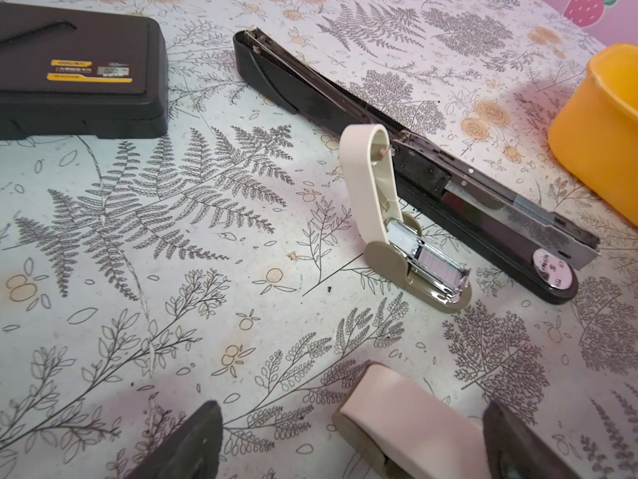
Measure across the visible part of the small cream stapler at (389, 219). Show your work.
Real span ≈ 10.6 cm
Opposite edges: (341, 137), (444, 311)
Span in the image = √((444 - 341)² + (311 - 137)²) = 202 px
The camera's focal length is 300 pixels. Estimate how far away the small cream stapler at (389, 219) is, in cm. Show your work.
Depth = focal length × real span / span in the image = 300 × 10.6 / 202 = 15.7 cm
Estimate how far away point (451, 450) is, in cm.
10.6
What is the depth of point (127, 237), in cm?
15.6
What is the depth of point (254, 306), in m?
0.153
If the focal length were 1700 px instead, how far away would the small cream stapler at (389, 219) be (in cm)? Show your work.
Depth = focal length × real span / span in the image = 1700 × 10.6 / 202 = 89.2 cm
